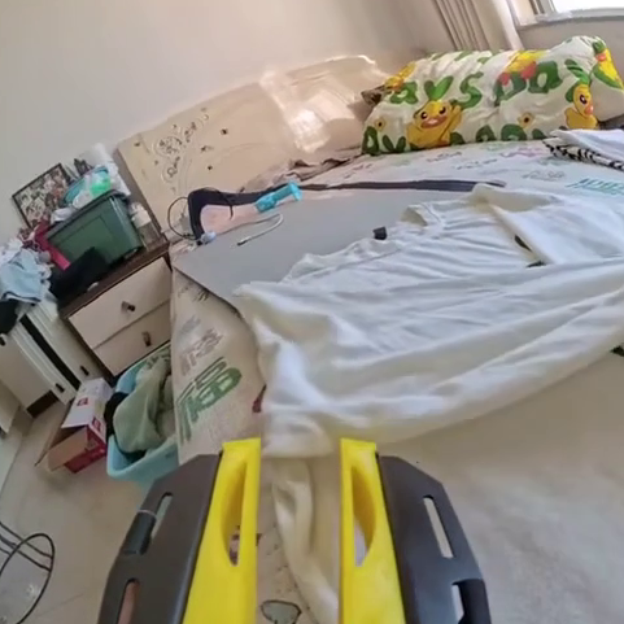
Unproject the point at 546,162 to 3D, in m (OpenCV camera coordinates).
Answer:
(0.560, -0.408, 0.786)

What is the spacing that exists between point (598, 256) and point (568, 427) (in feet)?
0.763

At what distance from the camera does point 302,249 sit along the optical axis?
0.684 meters

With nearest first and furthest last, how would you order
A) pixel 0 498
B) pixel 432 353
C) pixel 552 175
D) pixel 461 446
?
pixel 461 446, pixel 432 353, pixel 552 175, pixel 0 498

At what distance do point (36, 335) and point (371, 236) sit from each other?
5.897 ft

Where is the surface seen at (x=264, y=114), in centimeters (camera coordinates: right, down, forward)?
(-27.8, -126.0, 219.4)

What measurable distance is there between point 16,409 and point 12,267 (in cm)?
120.5

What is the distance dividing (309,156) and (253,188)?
0.434 meters

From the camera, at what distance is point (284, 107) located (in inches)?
87.62

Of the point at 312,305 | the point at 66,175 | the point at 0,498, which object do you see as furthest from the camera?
the point at 66,175

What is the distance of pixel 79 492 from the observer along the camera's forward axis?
117.0 cm

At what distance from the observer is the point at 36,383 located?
2.129 meters

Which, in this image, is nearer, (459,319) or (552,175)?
(459,319)

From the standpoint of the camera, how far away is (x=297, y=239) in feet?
2.560

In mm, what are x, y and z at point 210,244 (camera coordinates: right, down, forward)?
(-345, -247, 1265)

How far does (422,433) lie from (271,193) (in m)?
1.440

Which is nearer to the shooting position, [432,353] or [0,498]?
[432,353]

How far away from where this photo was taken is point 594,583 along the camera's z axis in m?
0.092

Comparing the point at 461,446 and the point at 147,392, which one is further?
the point at 147,392

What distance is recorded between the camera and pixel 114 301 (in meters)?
1.633

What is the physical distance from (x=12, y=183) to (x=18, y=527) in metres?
2.007

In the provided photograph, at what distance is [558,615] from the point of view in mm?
87

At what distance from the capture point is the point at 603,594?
8.6cm
